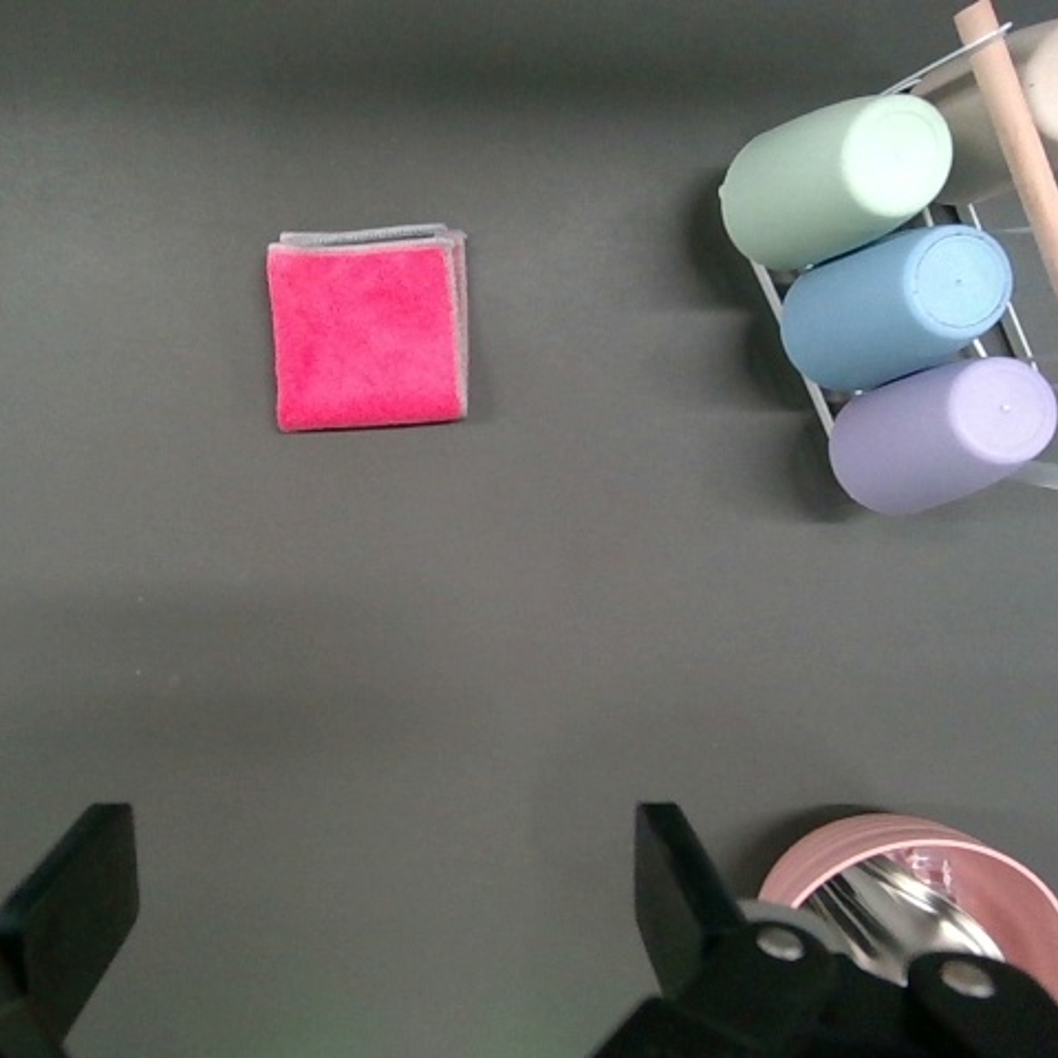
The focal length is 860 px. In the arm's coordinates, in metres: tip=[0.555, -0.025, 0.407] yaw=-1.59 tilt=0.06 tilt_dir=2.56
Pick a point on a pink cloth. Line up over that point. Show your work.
Pink cloth: at (366, 314)
Where the gripper would land: (422, 520)
Offset right in the image ≈ -0.032 m
Offset up in the image ≈ 0.132 m
Image right, in the arm's axes = (cos(yaw), sin(yaw)) = (cos(-1.59), sin(-1.59)) = (-0.019, -1.000)
Image up, in the arm's axes = (-sin(yaw), cos(yaw)) = (1.000, -0.019)
Move = offset right * image right + offset up * image up = -0.032 * (-0.019, -1.000) + 0.132 * (1.000, -0.019) = (0.133, 0.029) m
New position = tip + move = (0.555, -0.025) + (0.133, 0.029) = (0.688, 0.004) m
Length of the move = sqrt(0.133^2 + 0.029^2) = 0.136 m
Lined up already (within 0.02 m)? 0.136 >= 0.02, so no
